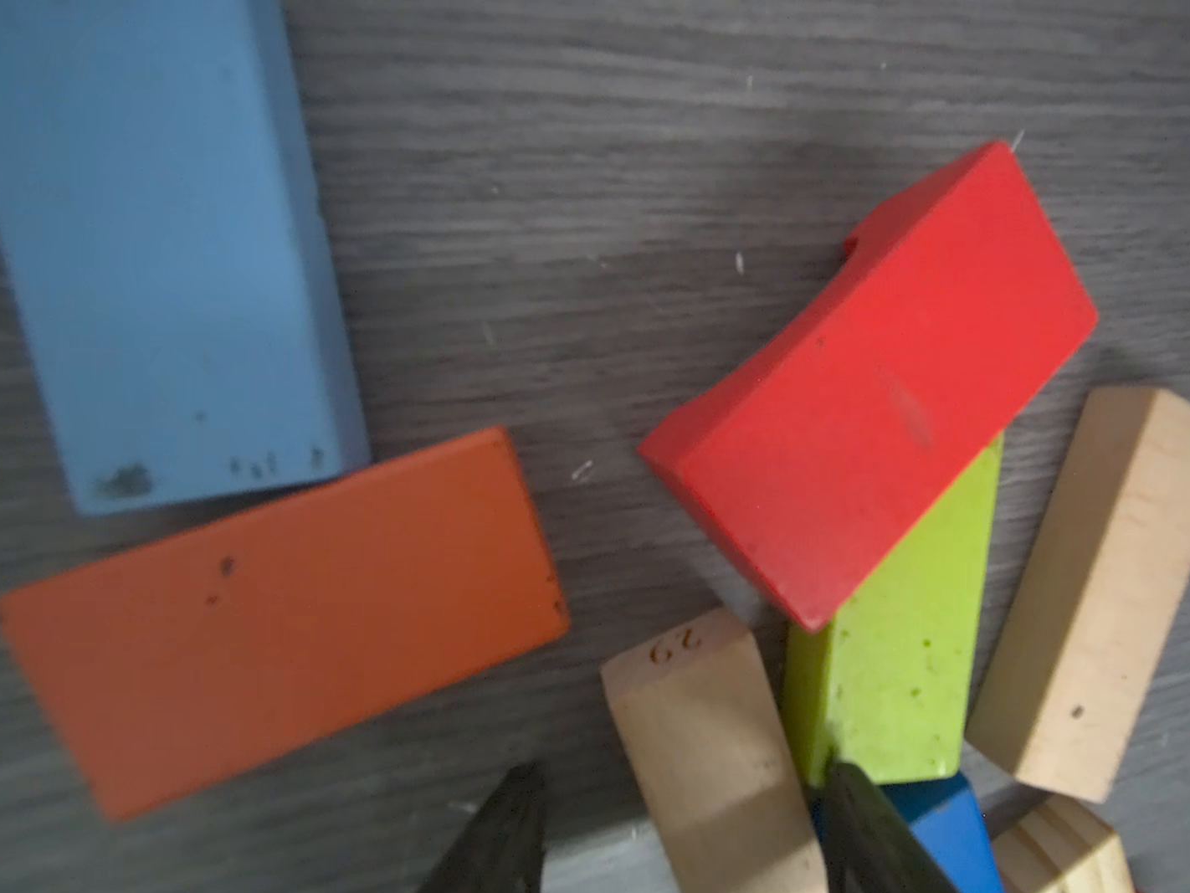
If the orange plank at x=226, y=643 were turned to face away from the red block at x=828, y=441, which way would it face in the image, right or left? Left.
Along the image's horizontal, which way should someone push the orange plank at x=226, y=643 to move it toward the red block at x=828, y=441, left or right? Right.
